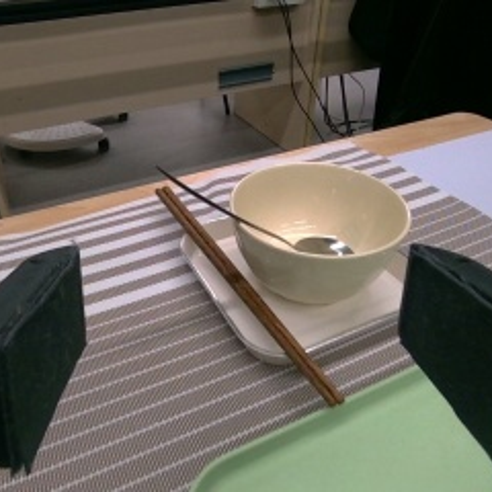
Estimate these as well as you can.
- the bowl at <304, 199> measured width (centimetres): 11
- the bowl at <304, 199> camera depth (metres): 0.36
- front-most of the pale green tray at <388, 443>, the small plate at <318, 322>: pale green tray
